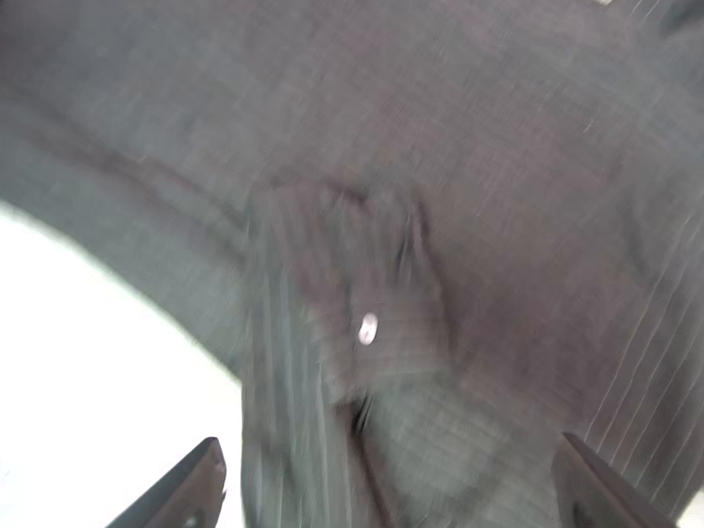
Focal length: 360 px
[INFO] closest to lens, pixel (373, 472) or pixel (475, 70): pixel (373, 472)
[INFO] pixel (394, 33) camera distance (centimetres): 28.9
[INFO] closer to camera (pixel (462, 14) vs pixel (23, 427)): pixel (23, 427)
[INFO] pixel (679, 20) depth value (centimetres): 30.4
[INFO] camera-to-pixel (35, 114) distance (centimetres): 26.9
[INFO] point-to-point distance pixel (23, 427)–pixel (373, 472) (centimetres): 22.1
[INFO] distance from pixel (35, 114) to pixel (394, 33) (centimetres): 26.7
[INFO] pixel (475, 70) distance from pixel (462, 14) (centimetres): 5.1
